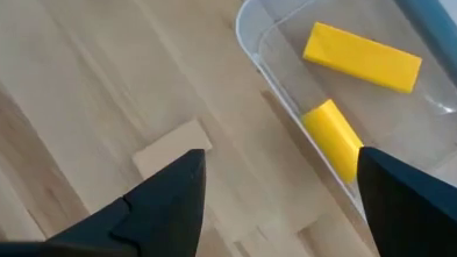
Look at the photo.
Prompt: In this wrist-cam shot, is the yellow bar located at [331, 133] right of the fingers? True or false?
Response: True.

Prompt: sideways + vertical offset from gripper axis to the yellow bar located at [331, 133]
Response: 0.052 m right, 0.070 m down.

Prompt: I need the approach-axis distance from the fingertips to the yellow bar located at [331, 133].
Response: ~0.164 m.

